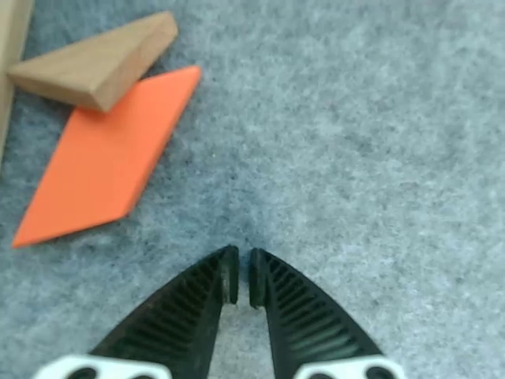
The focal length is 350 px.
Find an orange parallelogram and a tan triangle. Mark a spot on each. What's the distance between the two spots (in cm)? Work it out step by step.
Orange parallelogram: at (102, 162), depth ~ 9.9 cm
Tan triangle: at (88, 74), depth ~ 8.9 cm
Difference in the image plane ~ 2.1 cm
Depth difference = 9.9 - 8.9 = 1.0 cm
Distance = sqrt(difference in the image plane**2 + depth difference**2) = sqrt(2.1**2 + 1.0**2) = 2.3 cm
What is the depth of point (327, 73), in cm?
10.9
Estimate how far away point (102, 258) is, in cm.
11.3
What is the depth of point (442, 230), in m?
0.12
